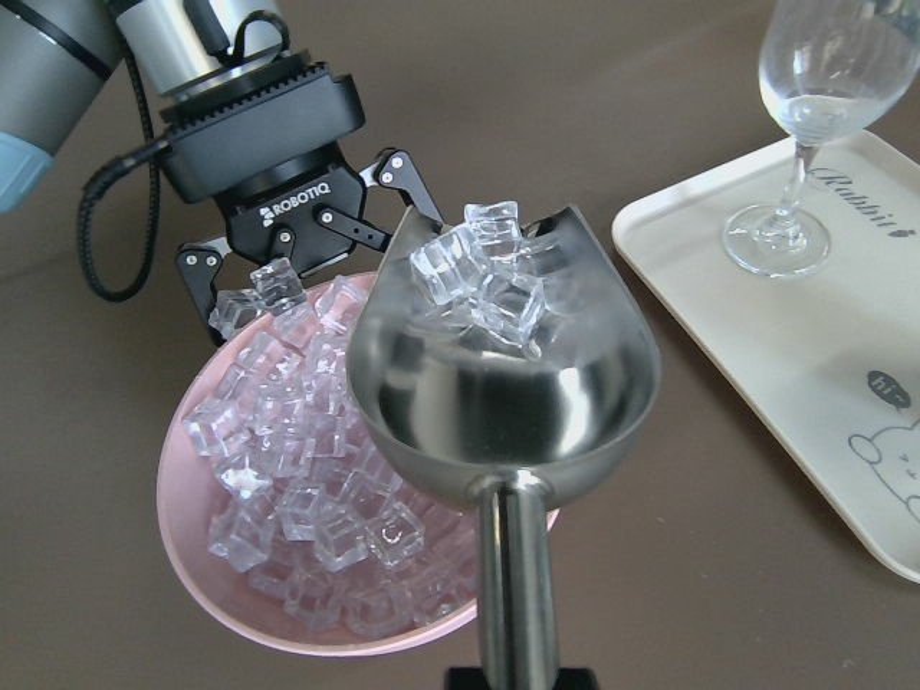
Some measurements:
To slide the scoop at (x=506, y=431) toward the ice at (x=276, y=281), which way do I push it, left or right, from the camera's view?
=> Left
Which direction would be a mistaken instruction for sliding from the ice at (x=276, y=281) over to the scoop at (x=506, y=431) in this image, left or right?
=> Left
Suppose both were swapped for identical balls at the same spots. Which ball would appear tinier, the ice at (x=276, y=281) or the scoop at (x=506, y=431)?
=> The ice
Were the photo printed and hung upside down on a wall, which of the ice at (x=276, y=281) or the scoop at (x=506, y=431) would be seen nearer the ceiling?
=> The scoop
